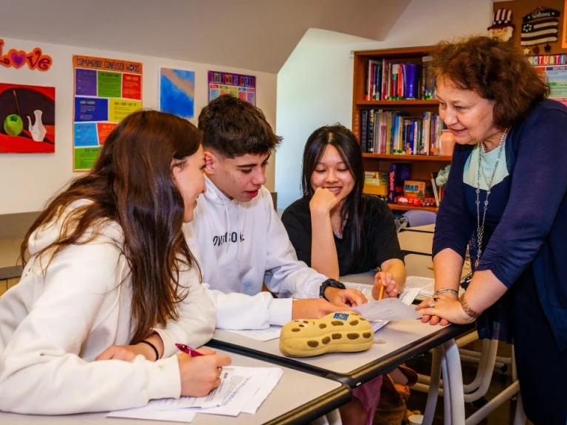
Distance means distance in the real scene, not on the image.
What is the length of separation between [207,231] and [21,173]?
114 cm

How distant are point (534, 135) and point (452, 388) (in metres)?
0.72

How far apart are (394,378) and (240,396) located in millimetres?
1384

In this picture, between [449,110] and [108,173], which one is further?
[449,110]

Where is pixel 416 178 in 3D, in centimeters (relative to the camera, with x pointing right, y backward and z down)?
(100, -464, -25)

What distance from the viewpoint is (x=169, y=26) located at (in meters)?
2.98

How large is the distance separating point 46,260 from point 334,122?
386 cm

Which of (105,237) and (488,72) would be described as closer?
(105,237)

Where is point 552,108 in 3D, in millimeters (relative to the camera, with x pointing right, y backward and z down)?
(651, -1500, -251)

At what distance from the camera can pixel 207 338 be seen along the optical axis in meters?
1.41

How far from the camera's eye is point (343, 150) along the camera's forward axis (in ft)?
7.42

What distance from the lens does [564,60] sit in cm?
394

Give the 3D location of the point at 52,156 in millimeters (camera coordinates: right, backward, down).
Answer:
(-1010, -2714, -247)

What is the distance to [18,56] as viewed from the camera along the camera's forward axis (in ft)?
8.26

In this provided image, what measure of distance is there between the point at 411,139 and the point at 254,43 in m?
1.51

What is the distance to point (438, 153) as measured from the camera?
4.33 meters

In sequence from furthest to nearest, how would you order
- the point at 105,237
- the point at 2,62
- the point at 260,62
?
the point at 260,62 > the point at 2,62 > the point at 105,237

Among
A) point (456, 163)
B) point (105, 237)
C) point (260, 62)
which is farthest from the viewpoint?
point (260, 62)

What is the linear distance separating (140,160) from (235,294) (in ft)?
1.69

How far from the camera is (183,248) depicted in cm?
146

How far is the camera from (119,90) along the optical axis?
2929mm

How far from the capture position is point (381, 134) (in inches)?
179

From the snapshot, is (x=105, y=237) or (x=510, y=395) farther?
(x=510, y=395)
